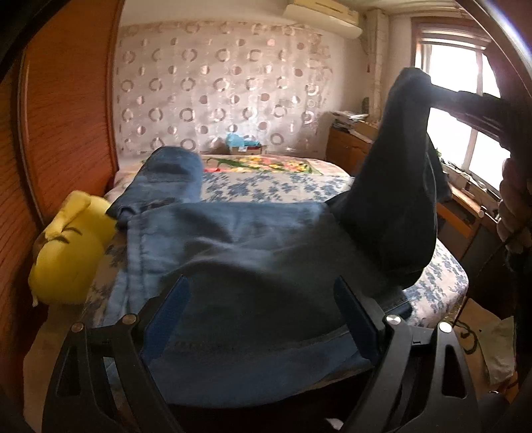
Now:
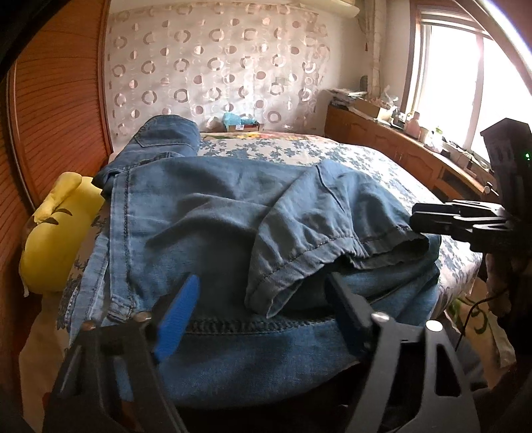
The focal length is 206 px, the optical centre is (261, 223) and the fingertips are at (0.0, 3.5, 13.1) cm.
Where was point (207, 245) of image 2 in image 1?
[209, 285]
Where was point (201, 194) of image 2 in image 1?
[205, 239]
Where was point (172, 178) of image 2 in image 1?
[179, 223]
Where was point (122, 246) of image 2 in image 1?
[139, 282]
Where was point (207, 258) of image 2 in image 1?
[209, 295]
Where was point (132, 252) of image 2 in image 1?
[148, 287]
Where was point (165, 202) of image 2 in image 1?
[174, 244]
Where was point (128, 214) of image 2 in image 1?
[143, 254]
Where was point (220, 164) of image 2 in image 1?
[221, 209]
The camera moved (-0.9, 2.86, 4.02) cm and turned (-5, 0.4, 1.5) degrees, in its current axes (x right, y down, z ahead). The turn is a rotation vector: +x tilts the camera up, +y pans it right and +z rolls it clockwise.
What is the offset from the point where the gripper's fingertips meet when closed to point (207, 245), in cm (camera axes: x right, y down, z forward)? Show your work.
In image 1: (209, 285)
Lens distortion: too large to triangulate
Depth: about 15.7 cm
Right of the camera = (x - centre x) * depth / focal length = (207 - 261) * 15.7 / 206 = -4.1 cm
Down from the camera = (y - centre y) * depth / focal length = (245 - 223) * 15.7 / 206 = 1.7 cm
From the fingertips = (right, down, depth) - fingertips = (-4.1, 1.7, 15.7) - (0.0, 3.5, 13.1) = (-4.1, -1.8, 2.6) cm
Is that point where the fingertips would close? no
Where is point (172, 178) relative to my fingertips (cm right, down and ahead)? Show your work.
In image 1: (179, 223)
Lens distortion: too large to triangulate
Depth: about 20.0 cm
Right of the camera: about -9.4 cm
Down from the camera: about -4.7 cm
From the fingertips = (right, down, depth) - fingertips = (-9.4, -4.7, 20.0) - (0.0, 3.5, 13.1) = (-9.4, -8.2, 6.9) cm
Is that point where the fingertips would close? no
